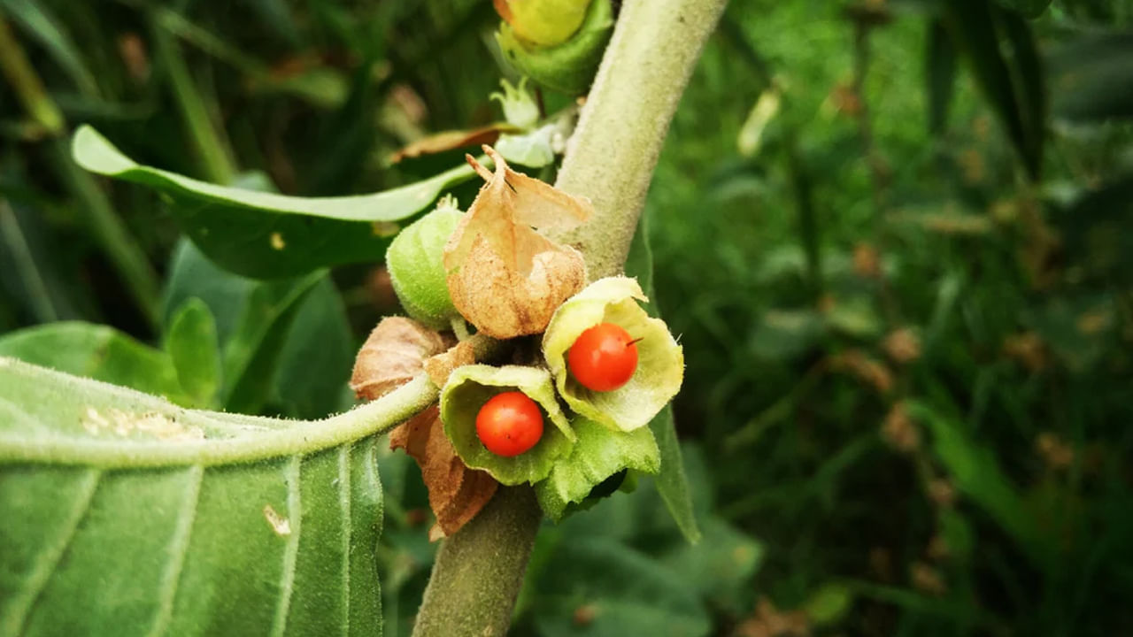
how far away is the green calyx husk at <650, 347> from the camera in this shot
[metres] Its depth is about 0.126 metres.
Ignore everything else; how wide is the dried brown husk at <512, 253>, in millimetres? 12 millimetres wide.
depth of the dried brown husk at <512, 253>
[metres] 0.124 metres.
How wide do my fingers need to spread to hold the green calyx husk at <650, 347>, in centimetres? Around 1.4 centimetres across.
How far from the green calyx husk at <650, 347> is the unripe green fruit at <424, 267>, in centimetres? Estimated: 2.3 centimetres.
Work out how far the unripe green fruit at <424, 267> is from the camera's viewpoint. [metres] The camera is 0.129 metres from the unripe green fruit at <424, 267>.
